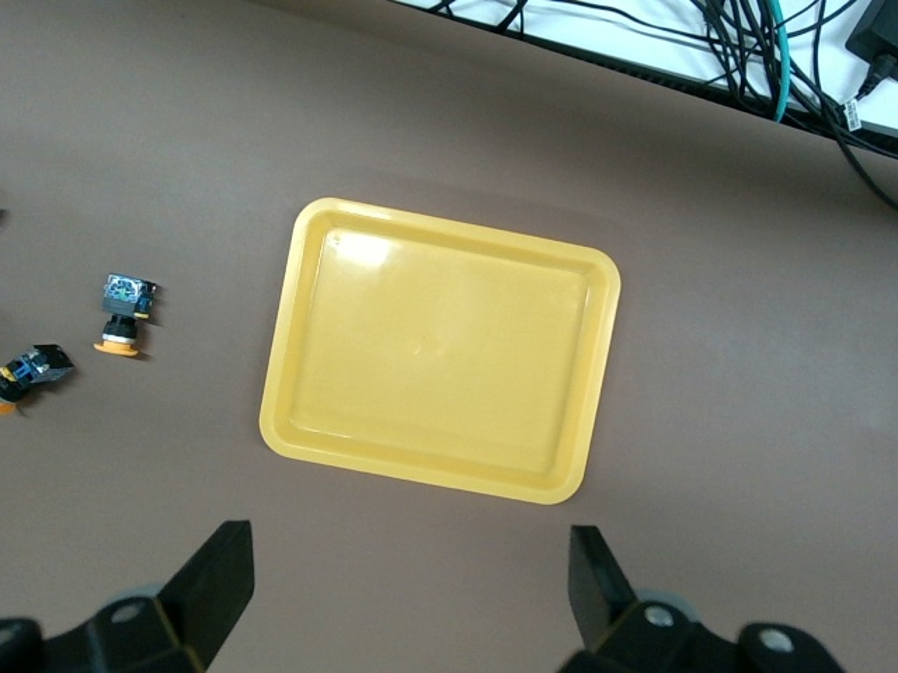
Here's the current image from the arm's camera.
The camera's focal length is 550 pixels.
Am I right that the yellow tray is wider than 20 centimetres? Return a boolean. true
